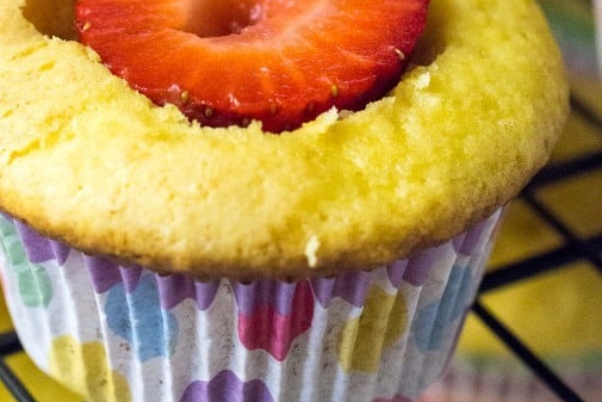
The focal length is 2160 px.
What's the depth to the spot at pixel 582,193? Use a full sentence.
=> In this image, the depth of the spot at pixel 582,193 is roughly 0.317 meters.
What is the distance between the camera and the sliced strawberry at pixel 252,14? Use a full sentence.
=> The depth at the sliced strawberry at pixel 252,14 is 0.260 meters.
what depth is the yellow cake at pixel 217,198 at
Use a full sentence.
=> The range from the camera to the yellow cake at pixel 217,198 is 0.236 meters.
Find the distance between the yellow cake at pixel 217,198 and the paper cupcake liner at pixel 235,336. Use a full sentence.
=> A string stretched from the yellow cake at pixel 217,198 to the paper cupcake liner at pixel 235,336 would measure 0.022 meters.
